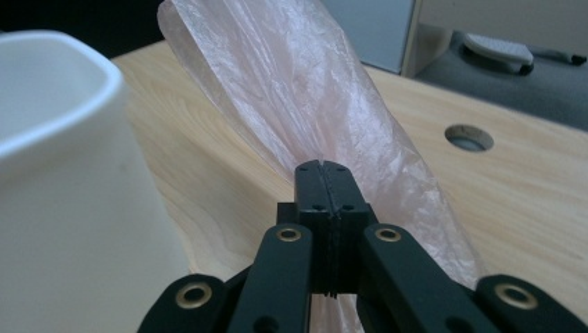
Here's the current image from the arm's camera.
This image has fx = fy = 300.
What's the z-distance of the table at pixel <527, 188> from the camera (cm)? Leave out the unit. 27.4
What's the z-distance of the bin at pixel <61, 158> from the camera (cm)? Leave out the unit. 10.8
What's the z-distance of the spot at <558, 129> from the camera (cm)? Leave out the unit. 33.2
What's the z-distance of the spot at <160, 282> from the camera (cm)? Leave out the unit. 19.3
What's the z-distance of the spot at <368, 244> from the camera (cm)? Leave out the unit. 6.8
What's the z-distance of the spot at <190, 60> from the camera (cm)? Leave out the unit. 15.4
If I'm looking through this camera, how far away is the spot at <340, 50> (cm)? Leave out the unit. 15.6
